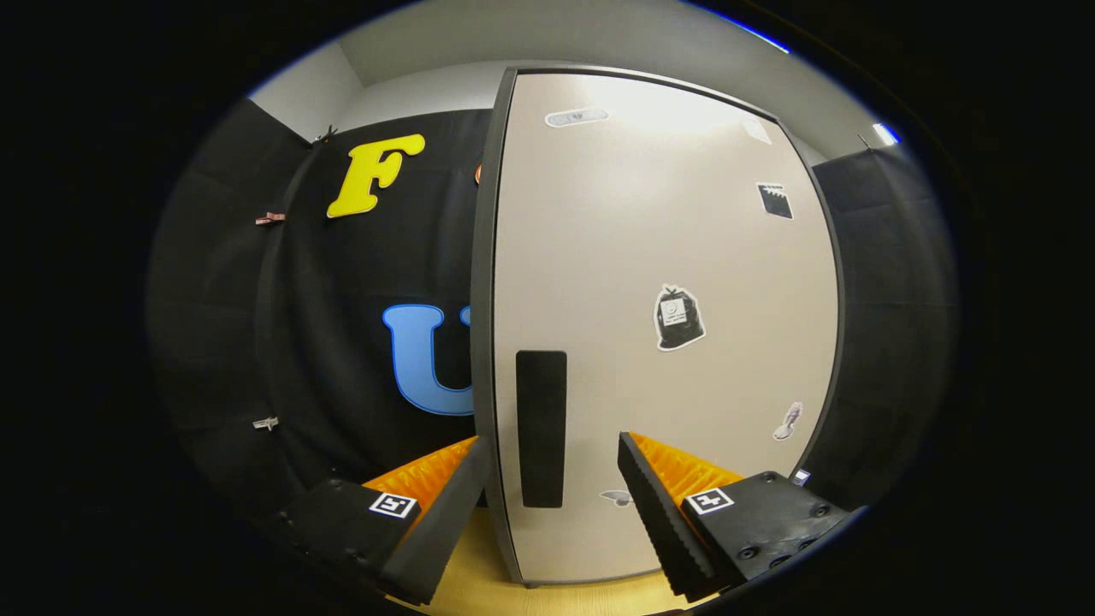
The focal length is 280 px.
Can you estimate how far the black handle near (541, 364) is from the dark bag-shaped sticker near (678, 322) in mm? No need to be exact.

around 101 mm

Quick check: width of the black handle in mm? No need to be exact.

around 33 mm

